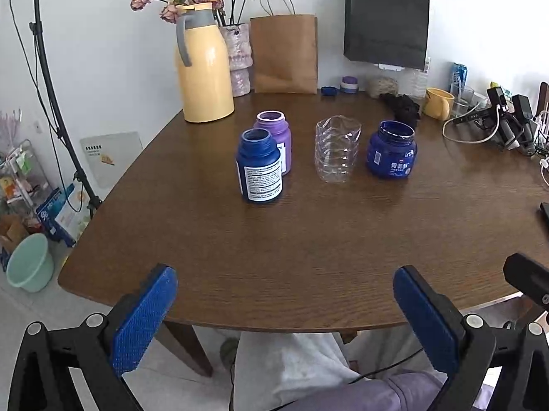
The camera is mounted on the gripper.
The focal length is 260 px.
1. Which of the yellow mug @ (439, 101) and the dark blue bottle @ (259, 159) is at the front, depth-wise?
The dark blue bottle
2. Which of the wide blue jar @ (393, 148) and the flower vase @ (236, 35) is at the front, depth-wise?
The wide blue jar
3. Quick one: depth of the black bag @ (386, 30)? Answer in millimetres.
599mm
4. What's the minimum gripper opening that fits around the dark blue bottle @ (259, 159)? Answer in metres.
0.058m
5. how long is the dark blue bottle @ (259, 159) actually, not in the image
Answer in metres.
0.104m
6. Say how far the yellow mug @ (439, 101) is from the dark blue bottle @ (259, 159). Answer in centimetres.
59.0cm
